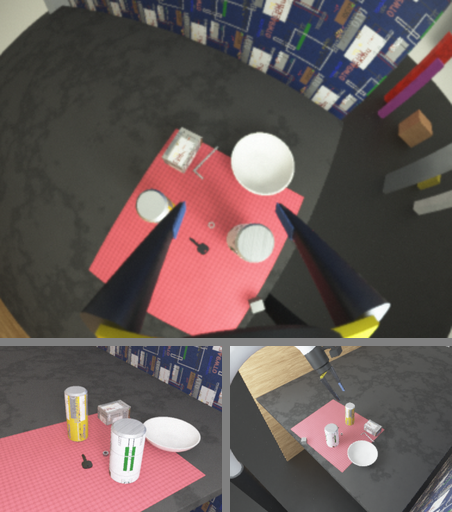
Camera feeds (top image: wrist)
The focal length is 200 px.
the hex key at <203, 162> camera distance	18.1 in
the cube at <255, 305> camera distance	14.1 in
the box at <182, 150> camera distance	16.6 in
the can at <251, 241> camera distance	12.0 in
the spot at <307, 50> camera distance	18.4 in
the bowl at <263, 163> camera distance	18.7 in
